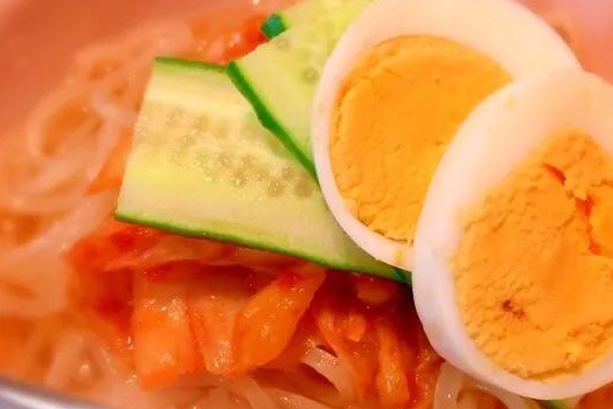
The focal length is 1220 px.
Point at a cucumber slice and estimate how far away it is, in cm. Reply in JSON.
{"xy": [225, 173], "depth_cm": 20.6}
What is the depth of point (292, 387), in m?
0.22
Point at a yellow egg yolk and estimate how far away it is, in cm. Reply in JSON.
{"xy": [552, 261], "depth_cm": 18.8}
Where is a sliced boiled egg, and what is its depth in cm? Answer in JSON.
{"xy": [415, 101], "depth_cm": 19.4}
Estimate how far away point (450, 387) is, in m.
0.21
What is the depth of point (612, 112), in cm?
19.2
